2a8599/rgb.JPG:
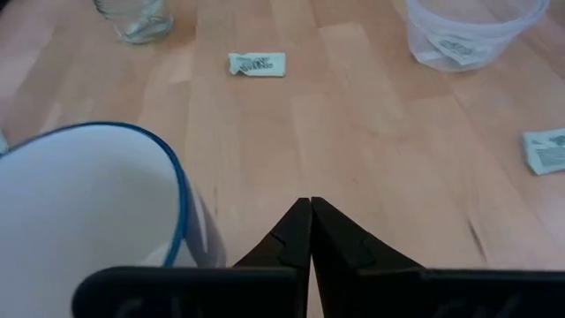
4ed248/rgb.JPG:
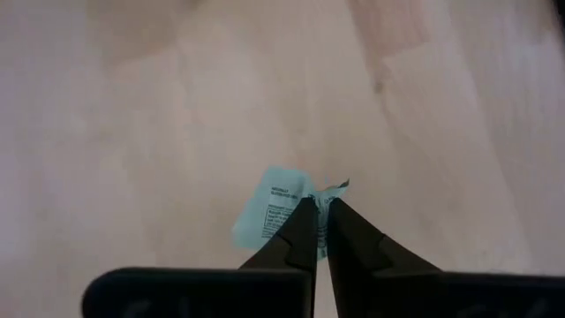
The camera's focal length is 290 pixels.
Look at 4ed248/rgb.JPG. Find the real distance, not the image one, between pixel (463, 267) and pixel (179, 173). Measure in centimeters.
15.1
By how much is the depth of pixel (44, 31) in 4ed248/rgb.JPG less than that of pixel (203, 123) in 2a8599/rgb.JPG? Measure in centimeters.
9.2
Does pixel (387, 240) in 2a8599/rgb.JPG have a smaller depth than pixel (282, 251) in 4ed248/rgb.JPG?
No
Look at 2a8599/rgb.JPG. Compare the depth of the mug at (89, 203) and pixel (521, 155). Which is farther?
pixel (521, 155)
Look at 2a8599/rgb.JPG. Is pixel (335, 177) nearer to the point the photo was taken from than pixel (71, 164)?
No
